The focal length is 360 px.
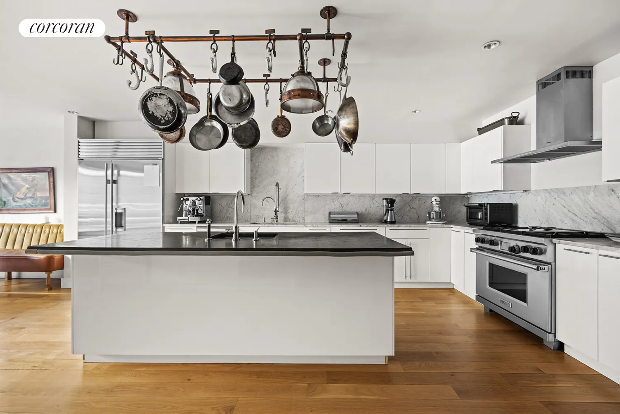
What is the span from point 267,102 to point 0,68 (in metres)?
2.60

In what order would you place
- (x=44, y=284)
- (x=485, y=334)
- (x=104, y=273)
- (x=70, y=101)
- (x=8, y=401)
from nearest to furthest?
(x=8, y=401) → (x=104, y=273) → (x=485, y=334) → (x=70, y=101) → (x=44, y=284)

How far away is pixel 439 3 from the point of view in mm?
2236

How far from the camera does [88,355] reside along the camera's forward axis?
2.69 m

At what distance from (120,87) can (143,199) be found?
1681mm

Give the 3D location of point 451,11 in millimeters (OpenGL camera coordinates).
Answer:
(910, 1258, -2312)

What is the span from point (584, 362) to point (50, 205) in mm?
7146

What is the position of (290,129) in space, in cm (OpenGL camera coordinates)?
(-16, 63, -294)

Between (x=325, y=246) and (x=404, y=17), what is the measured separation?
1608mm

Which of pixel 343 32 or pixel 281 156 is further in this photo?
pixel 281 156

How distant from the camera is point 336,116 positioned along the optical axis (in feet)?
8.12

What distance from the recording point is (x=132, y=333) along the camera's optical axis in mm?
2619

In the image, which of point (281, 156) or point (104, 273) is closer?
point (104, 273)

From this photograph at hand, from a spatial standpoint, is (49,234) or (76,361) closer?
(76,361)

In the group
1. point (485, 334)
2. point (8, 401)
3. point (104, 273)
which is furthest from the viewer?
point (485, 334)

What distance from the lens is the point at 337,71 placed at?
3.24 metres

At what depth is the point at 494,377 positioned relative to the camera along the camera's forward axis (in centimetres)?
246

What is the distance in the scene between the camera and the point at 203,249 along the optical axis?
7.48 ft

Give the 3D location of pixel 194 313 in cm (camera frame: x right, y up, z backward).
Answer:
(-84, -77, -261)

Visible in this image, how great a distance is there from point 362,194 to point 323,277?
3.30 meters

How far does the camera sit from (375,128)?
518 cm

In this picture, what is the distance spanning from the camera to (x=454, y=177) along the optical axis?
5.50 m

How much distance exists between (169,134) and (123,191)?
2.49 metres
